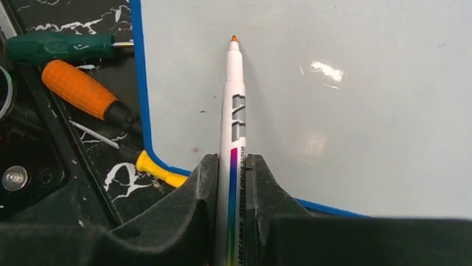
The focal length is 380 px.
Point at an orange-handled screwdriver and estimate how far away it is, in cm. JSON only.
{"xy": [67, 81], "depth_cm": 29.3}
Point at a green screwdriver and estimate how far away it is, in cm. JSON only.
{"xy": [34, 48], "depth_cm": 30.1}
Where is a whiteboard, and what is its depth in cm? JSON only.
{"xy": [433, 52], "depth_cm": 17.4}
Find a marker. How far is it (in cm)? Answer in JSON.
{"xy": [227, 224], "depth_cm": 10.7}
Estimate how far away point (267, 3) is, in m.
0.17
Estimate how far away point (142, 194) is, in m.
0.29
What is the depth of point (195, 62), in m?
0.20
